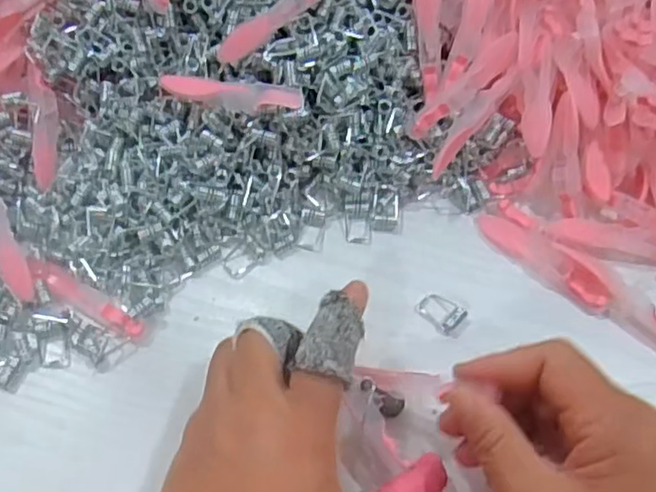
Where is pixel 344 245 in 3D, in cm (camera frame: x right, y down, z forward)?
(0.9, 0.0, 35.9)

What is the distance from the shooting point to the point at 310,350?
260 millimetres

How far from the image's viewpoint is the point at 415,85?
1.239 feet

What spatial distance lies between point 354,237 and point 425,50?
0.113 meters

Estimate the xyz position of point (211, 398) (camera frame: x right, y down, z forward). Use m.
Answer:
(-0.050, 0.065, 0.272)

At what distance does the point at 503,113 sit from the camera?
0.384m

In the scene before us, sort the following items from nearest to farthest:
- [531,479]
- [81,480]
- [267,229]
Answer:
[531,479] < [81,480] < [267,229]

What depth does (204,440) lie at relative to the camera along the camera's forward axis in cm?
25.7

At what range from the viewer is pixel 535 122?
360 millimetres

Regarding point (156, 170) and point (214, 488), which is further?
point (156, 170)

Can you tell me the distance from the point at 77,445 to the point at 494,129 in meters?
0.276

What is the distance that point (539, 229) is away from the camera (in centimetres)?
35.9

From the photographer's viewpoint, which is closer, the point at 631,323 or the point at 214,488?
the point at 214,488

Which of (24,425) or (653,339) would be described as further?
(653,339)

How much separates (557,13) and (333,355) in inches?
10.06

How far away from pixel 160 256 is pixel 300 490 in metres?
0.151

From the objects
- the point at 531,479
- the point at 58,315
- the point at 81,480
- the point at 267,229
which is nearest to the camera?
the point at 531,479

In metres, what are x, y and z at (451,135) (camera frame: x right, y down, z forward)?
(0.066, -0.059, 0.357)

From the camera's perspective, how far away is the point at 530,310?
346 mm

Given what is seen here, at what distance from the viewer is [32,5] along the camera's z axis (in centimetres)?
36.8

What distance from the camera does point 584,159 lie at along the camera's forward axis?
0.367 m

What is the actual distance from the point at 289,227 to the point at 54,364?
14.0cm

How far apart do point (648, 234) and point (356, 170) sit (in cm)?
15.9
